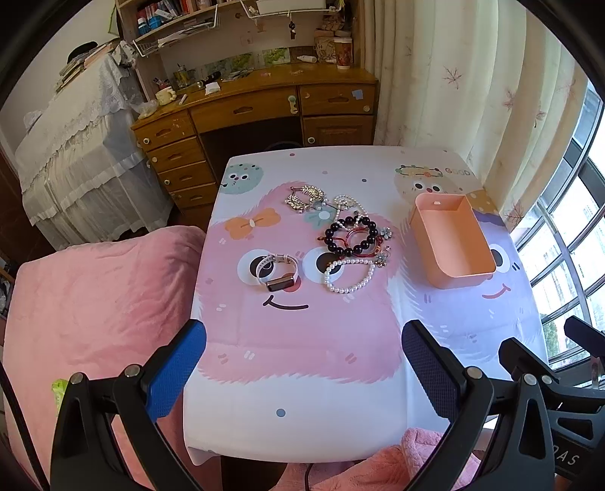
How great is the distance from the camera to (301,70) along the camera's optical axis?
86.3 cm

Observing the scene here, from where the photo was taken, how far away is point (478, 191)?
443mm

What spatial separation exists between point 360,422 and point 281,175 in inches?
19.87

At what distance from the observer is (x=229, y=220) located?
453 mm

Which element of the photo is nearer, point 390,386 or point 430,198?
point 390,386

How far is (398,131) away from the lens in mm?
718

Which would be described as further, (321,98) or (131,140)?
(131,140)

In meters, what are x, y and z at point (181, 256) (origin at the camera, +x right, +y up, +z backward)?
(-0.350, 0.000, -0.619)

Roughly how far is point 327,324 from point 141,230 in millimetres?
1483

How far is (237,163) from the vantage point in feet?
1.84

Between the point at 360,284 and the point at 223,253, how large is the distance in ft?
0.81

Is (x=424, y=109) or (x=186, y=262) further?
(x=186, y=262)

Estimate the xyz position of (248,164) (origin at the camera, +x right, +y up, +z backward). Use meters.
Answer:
(-0.135, 0.234, -0.549)

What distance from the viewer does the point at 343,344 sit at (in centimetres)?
31.0

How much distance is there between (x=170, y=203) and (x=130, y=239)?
31.40 inches

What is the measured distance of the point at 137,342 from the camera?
0.46 m

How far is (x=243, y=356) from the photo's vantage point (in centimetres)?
31.2
